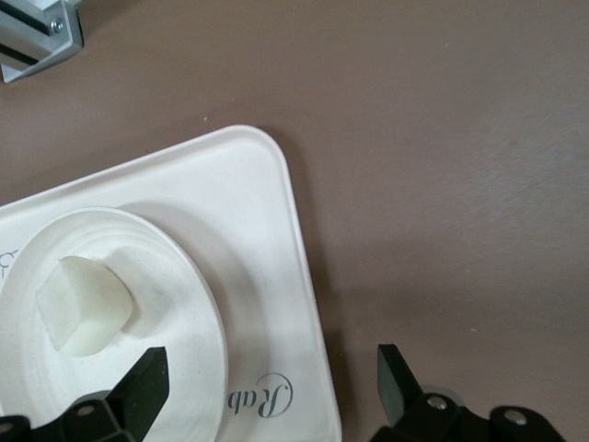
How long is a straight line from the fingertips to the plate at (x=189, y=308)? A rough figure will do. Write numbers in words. ten centimetres
